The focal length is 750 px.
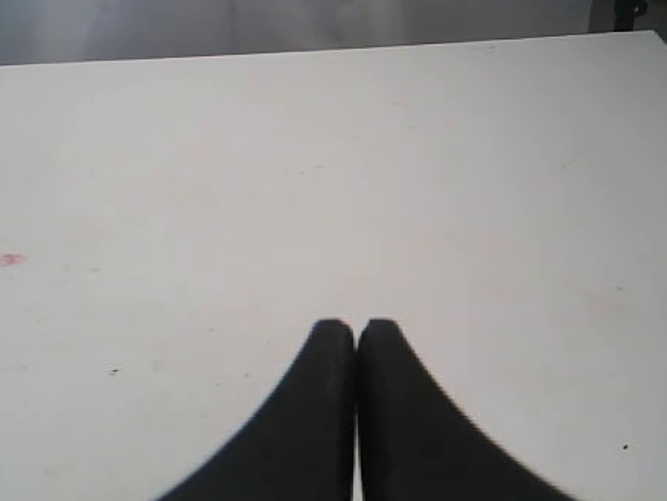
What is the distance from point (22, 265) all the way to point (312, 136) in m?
0.219

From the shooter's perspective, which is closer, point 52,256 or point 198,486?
point 198,486

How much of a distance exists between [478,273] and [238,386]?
5.78 inches

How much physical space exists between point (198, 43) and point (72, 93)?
20.9 centimetres

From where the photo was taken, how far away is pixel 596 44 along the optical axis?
66.2 cm

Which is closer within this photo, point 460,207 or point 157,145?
point 460,207

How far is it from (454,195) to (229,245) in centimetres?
14.7

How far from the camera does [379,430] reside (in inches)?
3.35

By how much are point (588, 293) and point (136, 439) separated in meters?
0.238

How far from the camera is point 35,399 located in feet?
1.185

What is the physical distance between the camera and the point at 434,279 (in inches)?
16.29

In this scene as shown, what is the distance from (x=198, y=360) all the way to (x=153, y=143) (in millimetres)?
235

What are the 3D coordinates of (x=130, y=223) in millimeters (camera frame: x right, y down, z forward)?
(-128, -17, 474)

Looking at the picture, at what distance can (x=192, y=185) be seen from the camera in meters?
0.507

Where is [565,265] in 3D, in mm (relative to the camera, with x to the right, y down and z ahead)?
(129, 8, 417)

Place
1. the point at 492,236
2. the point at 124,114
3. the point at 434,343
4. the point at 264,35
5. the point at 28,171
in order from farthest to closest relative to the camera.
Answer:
the point at 264,35, the point at 124,114, the point at 28,171, the point at 492,236, the point at 434,343

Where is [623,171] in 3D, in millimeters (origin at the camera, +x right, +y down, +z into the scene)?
(191, -52, 491)

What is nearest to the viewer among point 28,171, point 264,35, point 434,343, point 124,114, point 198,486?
point 198,486

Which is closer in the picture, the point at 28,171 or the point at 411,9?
the point at 28,171

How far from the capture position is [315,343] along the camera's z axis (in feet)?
0.351

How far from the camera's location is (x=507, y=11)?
84.6 centimetres

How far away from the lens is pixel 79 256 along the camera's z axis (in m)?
0.449

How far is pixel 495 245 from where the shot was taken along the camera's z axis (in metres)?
0.435
